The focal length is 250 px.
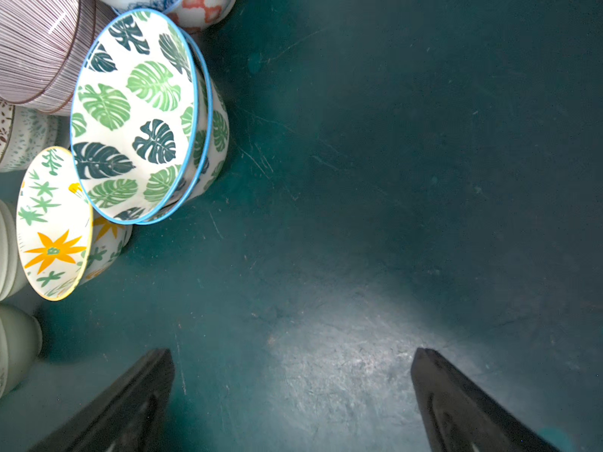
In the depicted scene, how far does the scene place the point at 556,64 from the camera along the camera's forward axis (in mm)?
142

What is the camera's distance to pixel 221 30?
0.687 feet

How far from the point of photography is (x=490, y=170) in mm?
150

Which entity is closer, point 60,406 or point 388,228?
point 388,228

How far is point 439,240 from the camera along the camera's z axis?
15.8 centimetres

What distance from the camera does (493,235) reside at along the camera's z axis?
0.15 metres

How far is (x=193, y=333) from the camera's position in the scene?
8.52 inches

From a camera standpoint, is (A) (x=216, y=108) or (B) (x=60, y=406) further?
(B) (x=60, y=406)

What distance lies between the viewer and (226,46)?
0.681ft

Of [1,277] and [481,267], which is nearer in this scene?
[481,267]

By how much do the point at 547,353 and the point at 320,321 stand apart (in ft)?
0.39

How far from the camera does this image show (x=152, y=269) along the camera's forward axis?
234 millimetres

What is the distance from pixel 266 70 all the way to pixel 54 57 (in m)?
0.20

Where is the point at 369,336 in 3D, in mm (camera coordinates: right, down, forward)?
(43, 67, 170)

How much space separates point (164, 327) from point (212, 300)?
63 millimetres

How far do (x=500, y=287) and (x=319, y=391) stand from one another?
0.13m

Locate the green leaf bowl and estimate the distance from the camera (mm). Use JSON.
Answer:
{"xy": [136, 113], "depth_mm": 200}

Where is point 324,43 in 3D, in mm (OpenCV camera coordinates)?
(15, -121, 181)
